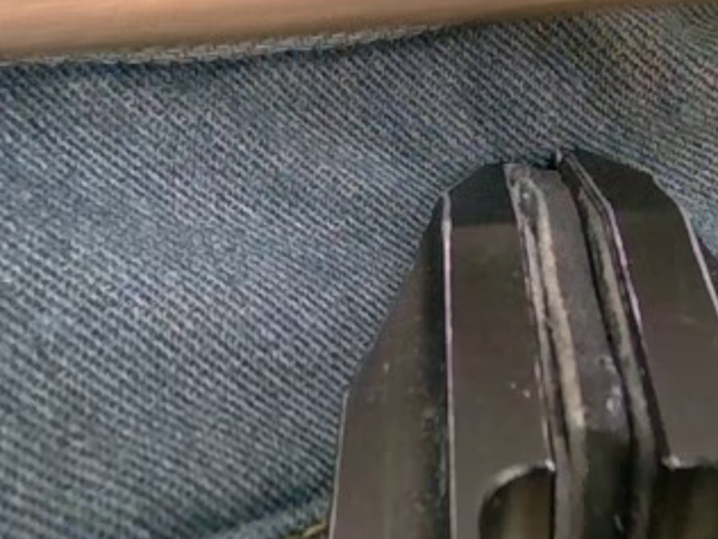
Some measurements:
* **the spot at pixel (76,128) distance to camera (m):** 0.096
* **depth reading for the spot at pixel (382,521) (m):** 0.057
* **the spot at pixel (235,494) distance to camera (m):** 0.085
